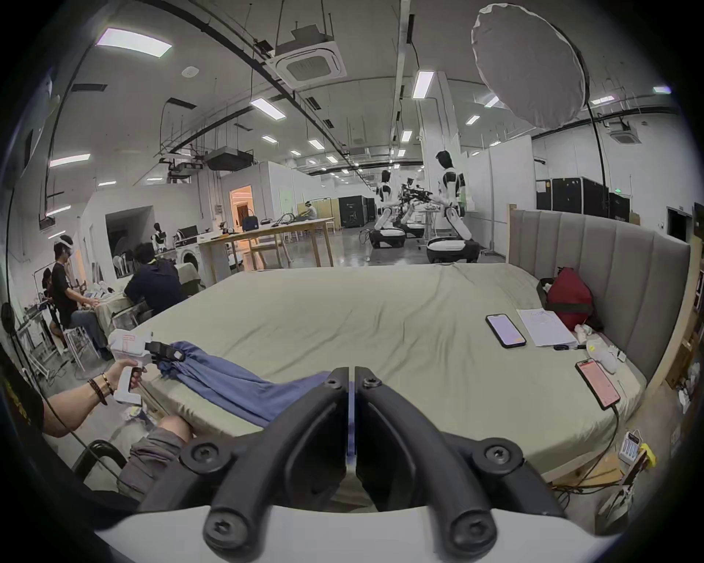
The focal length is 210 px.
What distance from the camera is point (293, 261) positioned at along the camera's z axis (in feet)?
12.948

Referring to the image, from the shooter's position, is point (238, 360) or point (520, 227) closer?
point (238, 360)

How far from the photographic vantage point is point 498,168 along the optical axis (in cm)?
235.0

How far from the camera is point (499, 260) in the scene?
2612 mm

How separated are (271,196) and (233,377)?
7.486 metres

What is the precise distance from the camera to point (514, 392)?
306mm

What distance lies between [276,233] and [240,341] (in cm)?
175.7

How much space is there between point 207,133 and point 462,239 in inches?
347.80

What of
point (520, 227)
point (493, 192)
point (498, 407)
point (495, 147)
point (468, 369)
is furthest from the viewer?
point (493, 192)

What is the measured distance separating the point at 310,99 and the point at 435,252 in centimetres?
719.0

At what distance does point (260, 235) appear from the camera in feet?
7.072

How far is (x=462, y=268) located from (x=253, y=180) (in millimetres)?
7783

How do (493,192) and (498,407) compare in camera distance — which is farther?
(493,192)

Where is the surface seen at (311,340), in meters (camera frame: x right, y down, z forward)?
(-0.121, 0.173, 0.587)

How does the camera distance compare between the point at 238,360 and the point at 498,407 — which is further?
the point at 238,360

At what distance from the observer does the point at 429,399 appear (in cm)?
35.1

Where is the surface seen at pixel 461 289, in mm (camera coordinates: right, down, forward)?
(469, 33, 818)

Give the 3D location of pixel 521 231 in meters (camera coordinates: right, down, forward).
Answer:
(0.938, -0.277, 0.884)

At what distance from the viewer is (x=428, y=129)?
4713mm

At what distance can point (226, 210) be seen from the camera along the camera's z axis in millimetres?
7003

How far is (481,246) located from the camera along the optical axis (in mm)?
3288

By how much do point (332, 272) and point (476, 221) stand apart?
3398mm

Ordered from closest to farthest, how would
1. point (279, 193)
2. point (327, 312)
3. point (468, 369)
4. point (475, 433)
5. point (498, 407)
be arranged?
point (475, 433)
point (498, 407)
point (468, 369)
point (327, 312)
point (279, 193)
